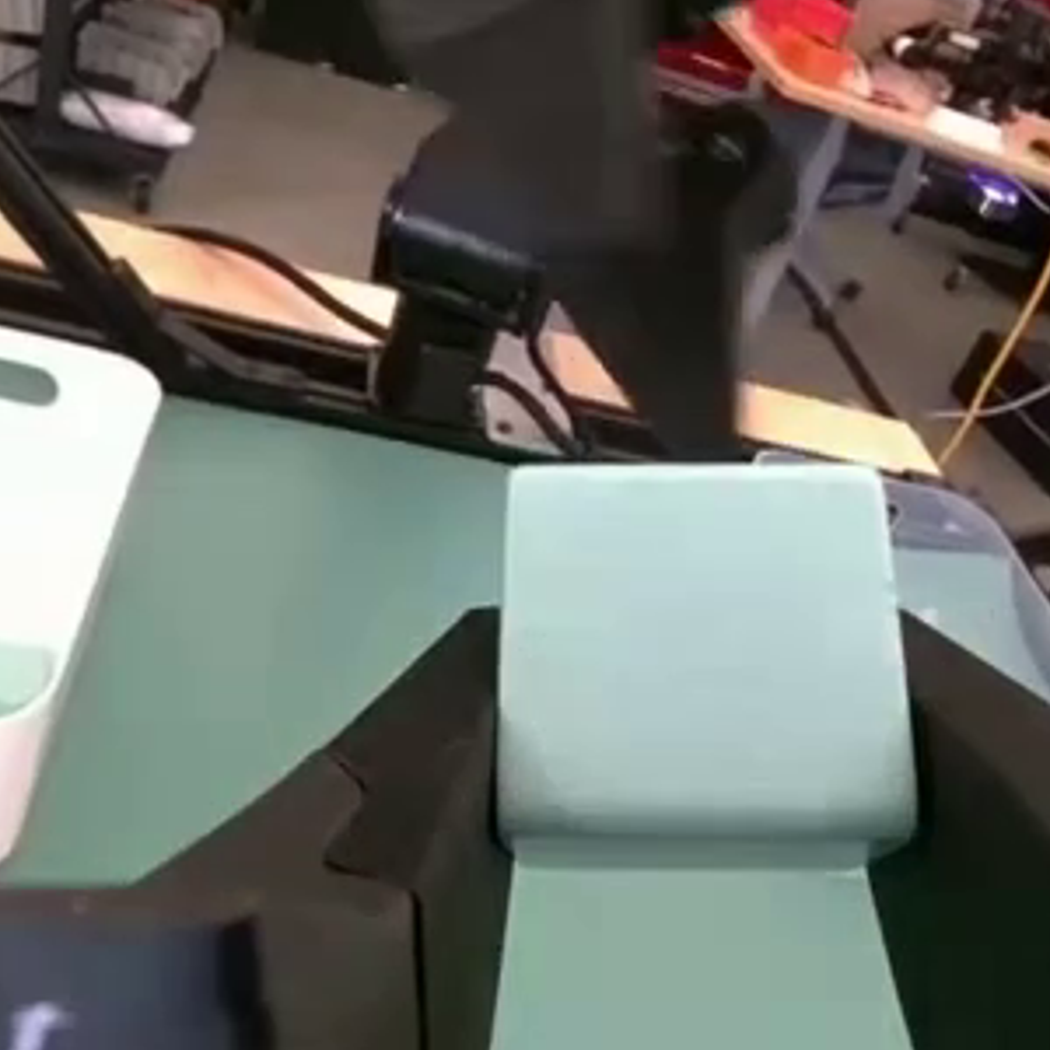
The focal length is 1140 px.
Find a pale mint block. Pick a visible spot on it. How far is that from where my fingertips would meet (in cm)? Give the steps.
Where the fingertips would meet: pixel (659, 653), depth ≈ 10.9 cm
Pale mint block: pixel (705, 715), depth ≈ 8.7 cm
Forward = object depth - fingertip depth = 8.7 - 10.9 = -2.2 cm
Right of the fingertips ≈ 0.1 cm
Down from the fingertips ≈ 0.1 cm
Distance = √(forward² + right² + down²) = √((-2.2)² + 0.1² + 0.1²) = 2.2 cm
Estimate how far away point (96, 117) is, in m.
2.47
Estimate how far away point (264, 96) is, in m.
3.27
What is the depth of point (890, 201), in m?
3.31
